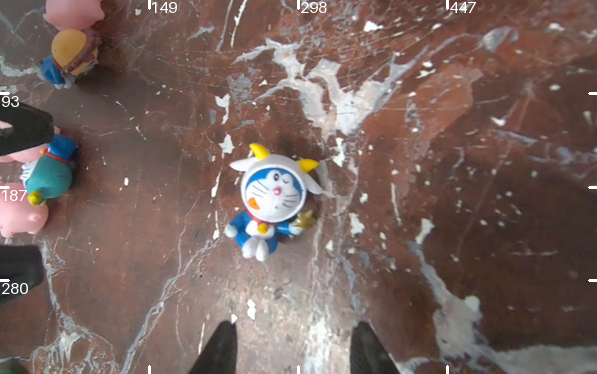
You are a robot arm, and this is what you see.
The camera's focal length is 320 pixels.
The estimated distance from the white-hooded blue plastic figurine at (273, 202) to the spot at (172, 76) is 5 inches.
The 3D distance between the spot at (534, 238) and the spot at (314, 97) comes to 4 inches.
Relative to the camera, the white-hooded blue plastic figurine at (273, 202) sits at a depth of 5 inches.
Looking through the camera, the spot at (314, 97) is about 6 inches away.
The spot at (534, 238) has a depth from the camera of 5 inches.
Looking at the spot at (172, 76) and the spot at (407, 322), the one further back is the spot at (172, 76).
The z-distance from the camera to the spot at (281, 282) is 6 inches.
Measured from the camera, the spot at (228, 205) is 7 inches away.
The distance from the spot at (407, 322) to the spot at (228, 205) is 4 inches.
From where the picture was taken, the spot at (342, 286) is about 6 inches away.
